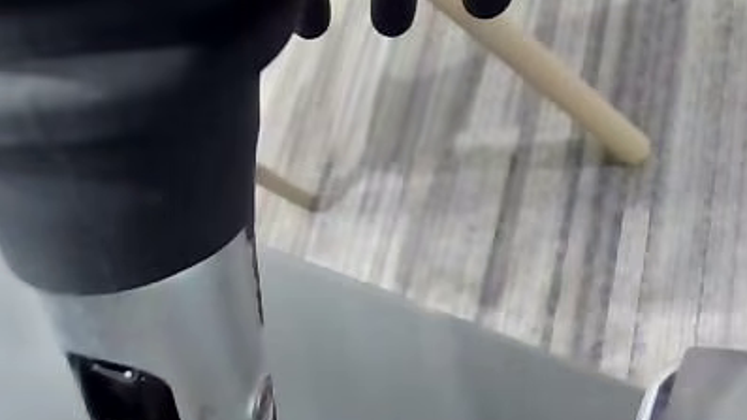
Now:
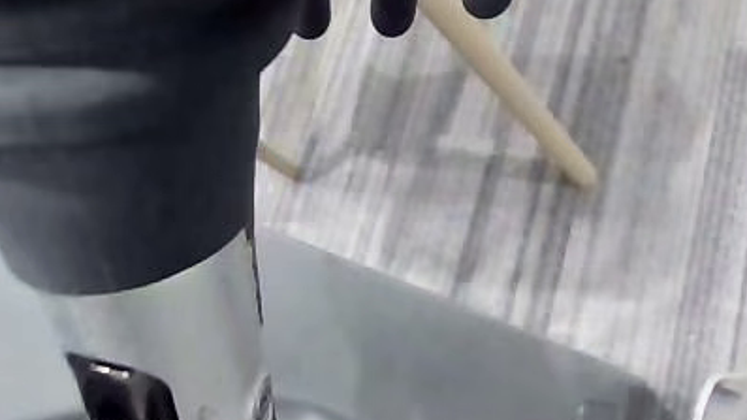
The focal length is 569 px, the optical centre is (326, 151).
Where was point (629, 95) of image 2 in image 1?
[684, 37]
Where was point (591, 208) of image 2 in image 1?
[648, 189]
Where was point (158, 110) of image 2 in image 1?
on the gripper
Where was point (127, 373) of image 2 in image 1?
on the gripper
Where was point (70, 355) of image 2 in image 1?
on the gripper
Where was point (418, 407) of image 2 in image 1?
hidden
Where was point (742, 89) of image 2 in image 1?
out of view
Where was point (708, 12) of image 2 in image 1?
out of view
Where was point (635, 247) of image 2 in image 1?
[713, 234]
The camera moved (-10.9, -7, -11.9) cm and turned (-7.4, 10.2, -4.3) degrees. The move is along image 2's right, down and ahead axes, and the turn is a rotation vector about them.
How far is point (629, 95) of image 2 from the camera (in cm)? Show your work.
In image 1: (684, 37)
Lens distortion: small
Corrected for the turn = (684, 37) rotated by (7.4, -10.2, 4.3) degrees = (573, -6)
Shift in y = -6 - 95 = -101 px
Pixels from centre = -6 - 151 = -157 px
Depth = (focal length * move down - pixels from centre * move ahead) / shift = (569 * (-7) - (-157) * (-11.9)) / (-101) = (-3983 - 1868.3) / (-101) = -5851.3 / (-101) = 57.9 cm
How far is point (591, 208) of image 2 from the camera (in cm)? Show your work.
In image 1: (648, 189)
Lens distortion: small
Corrected for the turn = (648, 189) rotated by (7.4, -10.2, 4.3) degrees = (524, 134)
Shift in y = 134 - 208 = -74 px
Pixels from centre = 134 - 151 = -17 px
Depth = (focal length * move down - pixels from centre * move ahead) / shift = (569 * (-7) - (-17) * (-11.9)) / (-74) = (-3983 - 202.3) / (-74) = -4185.3 / (-74) = 56.6 cm
